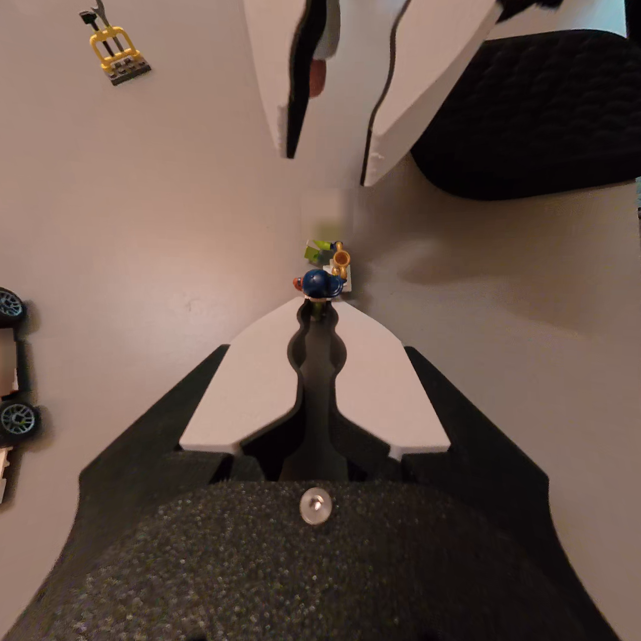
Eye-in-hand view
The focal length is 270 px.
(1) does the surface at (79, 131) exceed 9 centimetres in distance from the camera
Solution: Yes.
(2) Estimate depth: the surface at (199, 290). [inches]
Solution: 6.3
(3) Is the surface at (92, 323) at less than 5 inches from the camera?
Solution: No.
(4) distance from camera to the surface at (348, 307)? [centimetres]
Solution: 11.8
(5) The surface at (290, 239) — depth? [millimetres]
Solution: 171
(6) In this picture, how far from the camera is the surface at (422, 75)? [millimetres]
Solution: 83
